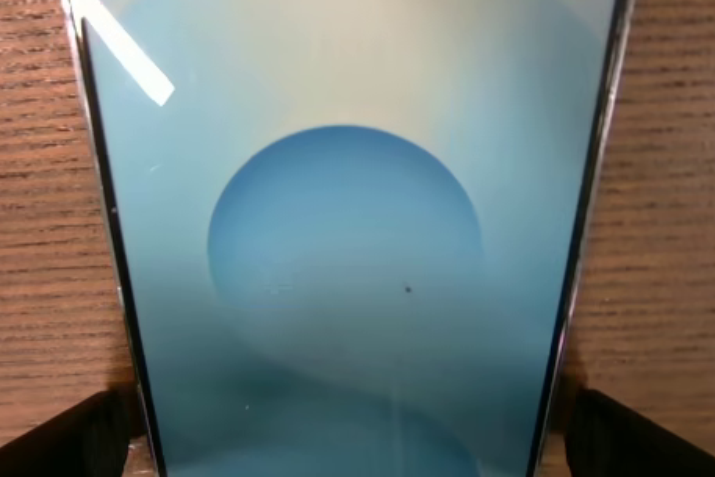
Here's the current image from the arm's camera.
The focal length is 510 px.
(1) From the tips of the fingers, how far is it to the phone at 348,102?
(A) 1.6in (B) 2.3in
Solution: B
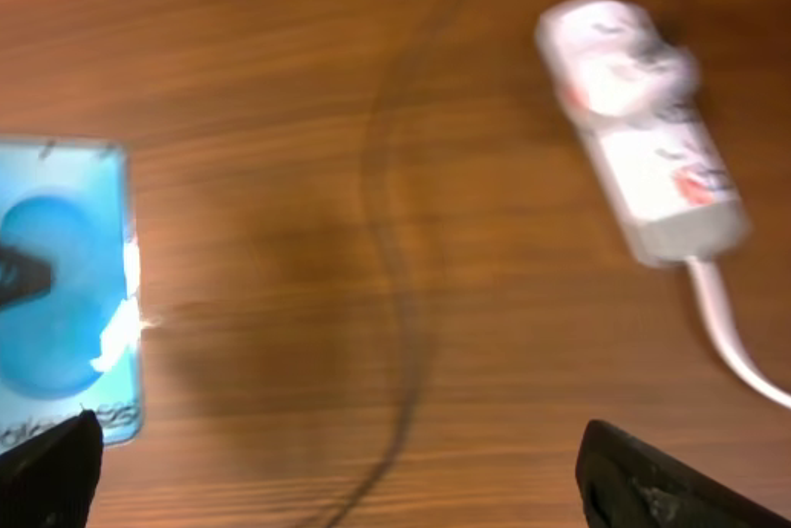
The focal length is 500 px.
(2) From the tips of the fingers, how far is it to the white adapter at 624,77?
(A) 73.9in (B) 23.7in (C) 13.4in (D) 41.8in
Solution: C
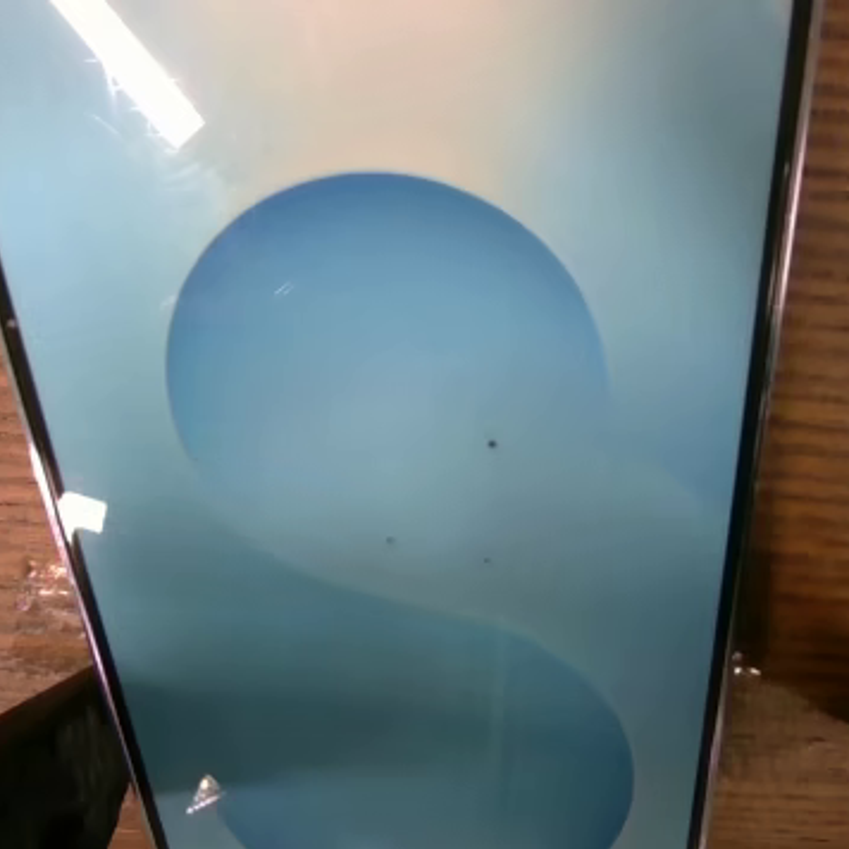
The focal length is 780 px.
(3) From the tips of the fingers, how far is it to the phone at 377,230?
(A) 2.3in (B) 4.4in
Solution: A
